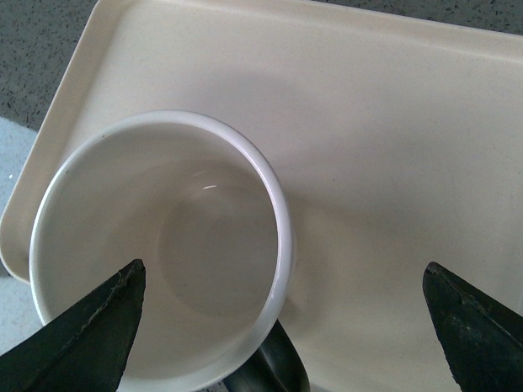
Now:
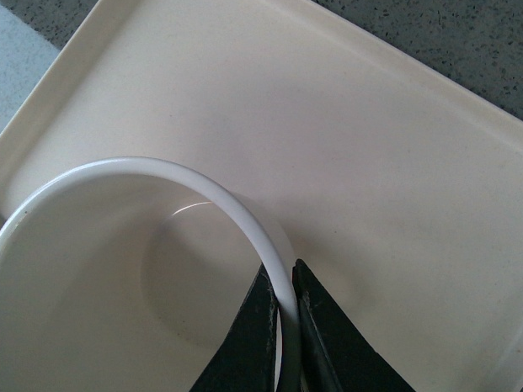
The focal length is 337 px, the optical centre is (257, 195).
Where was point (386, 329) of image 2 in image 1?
[410, 252]
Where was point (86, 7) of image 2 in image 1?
[67, 62]
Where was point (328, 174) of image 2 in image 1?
[311, 130]
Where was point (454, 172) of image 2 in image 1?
[425, 92]
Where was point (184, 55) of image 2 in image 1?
[158, 72]
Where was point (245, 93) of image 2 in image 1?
[218, 86]
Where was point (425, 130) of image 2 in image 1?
[387, 65]
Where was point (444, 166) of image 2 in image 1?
[414, 90]
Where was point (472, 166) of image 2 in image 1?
[440, 81]
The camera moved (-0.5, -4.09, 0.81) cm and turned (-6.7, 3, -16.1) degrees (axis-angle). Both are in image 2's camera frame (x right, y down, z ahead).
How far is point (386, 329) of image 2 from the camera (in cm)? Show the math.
In image 1: (410, 252)
Lens distortion: small
Without the rotation = (410, 252) rotated by (6.7, -3, 16.1) degrees = (371, 248)
Disparity in y = 248 − 329 = -81 px
Pixels from centre = 248 − 195 = 53 px
Depth = (focal length × move down − pixels from centre × move ahead) / disparity = (337 × (-4.09) − 53 × 0.81) / (-81) = (-1378.33 − 42.93) / (-81) = -1421.26 / (-81) = 17.5 cm
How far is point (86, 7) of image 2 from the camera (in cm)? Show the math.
In image 1: (67, 62)
Lens distortion: small
Without the rotation = (67, 62) rotated by (6.7, -3, 16.1) degrees = (85, -47)
Disparity in y = -47 − 7 = -54 px
Pixels from centre = -47 − 195 = -242 px
Depth = (focal length × move down − pixels from centre × move ahead) / disparity = (337 × (-4.09) − (-242) × 0.81) / (-54) = (-1378.33 − (-196.02)) / (-54) = -1182.31 / (-54) = 21.9 cm
